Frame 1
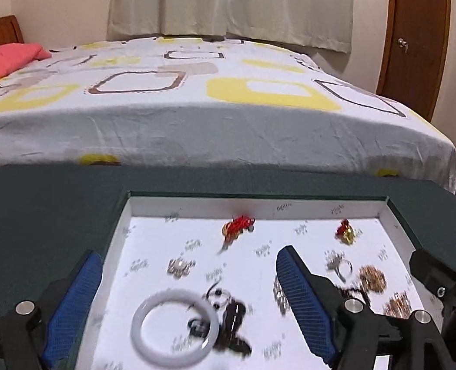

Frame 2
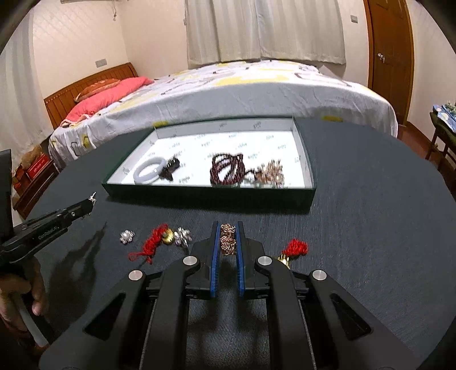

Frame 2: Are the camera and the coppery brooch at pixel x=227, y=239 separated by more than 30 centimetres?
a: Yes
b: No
b
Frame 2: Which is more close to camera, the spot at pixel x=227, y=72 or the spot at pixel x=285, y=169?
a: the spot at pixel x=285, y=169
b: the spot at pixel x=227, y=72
a
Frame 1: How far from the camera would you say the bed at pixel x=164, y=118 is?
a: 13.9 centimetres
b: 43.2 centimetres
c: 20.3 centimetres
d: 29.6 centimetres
b
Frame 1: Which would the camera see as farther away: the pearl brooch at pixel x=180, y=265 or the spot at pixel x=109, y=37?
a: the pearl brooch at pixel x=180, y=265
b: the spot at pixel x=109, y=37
b
